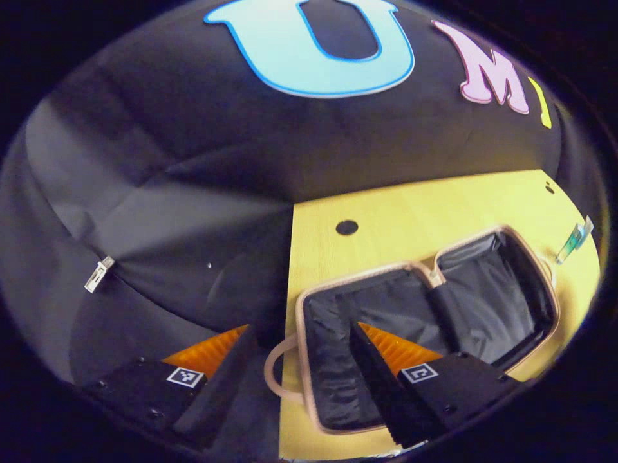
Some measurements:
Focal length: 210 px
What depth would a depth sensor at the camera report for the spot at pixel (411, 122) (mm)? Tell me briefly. The depth is 320 mm.
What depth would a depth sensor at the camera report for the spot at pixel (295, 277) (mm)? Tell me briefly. The depth is 452 mm.
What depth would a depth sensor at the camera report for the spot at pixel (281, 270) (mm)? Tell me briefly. The depth is 710 mm.
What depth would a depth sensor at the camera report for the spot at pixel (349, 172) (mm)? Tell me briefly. The depth is 465 mm.
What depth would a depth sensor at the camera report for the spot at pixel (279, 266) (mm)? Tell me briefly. The depth is 701 mm.
